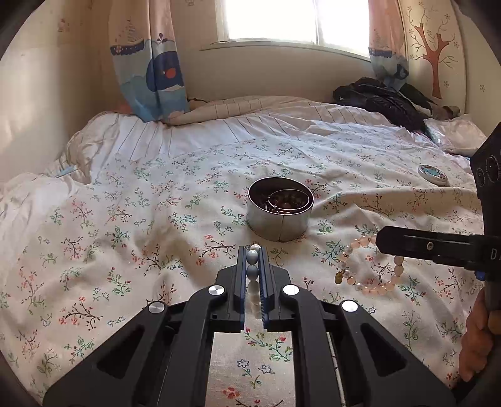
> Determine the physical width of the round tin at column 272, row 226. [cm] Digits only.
9
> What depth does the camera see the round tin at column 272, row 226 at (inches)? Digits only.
10
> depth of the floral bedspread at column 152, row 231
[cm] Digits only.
28
